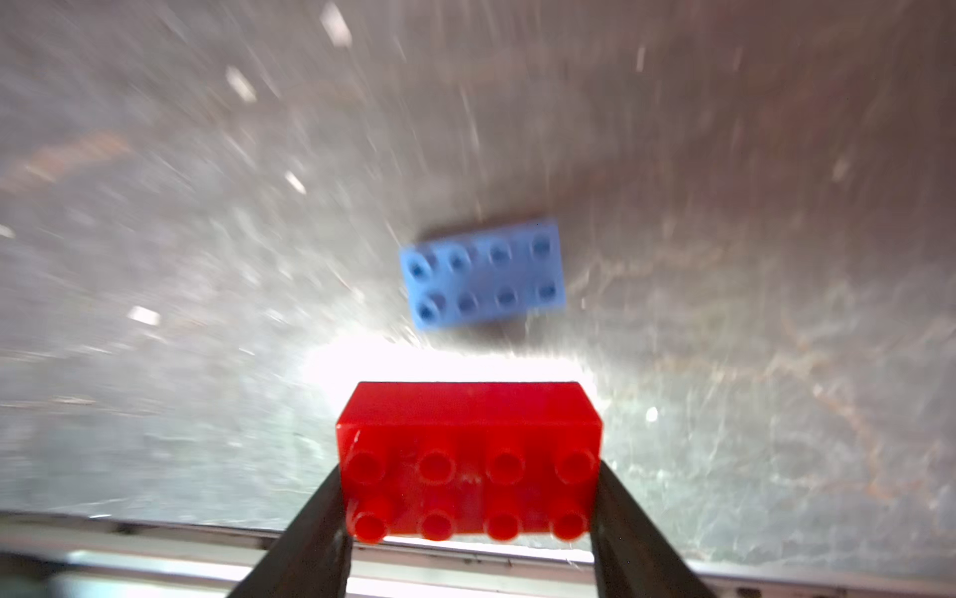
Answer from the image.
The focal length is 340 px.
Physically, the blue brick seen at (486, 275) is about 6.2cm in length.
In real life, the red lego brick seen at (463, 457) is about 6.1cm long.
